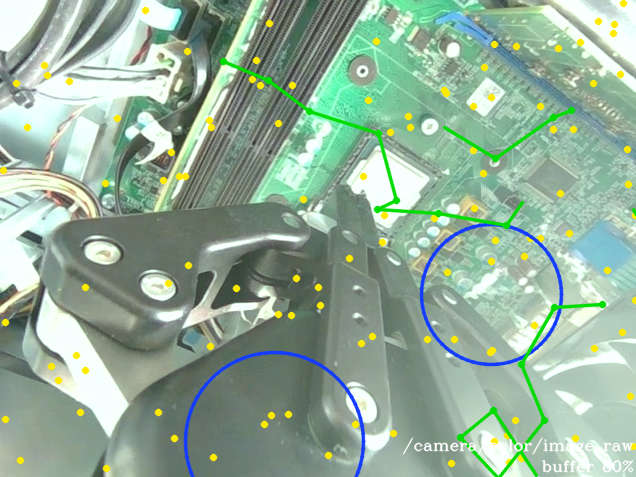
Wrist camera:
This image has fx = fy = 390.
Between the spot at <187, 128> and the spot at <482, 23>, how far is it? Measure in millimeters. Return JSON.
{"value_mm": 126}

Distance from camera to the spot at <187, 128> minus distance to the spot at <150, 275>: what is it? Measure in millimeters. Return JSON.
{"value_mm": 103}

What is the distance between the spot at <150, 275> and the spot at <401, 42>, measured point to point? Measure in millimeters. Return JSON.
{"value_mm": 140}

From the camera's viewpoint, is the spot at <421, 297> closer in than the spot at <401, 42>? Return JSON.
{"value": true}

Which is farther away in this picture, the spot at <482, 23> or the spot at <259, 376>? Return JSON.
{"value": "spot at <482, 23>"}

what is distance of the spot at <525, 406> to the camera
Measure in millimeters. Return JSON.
{"value_mm": 91}

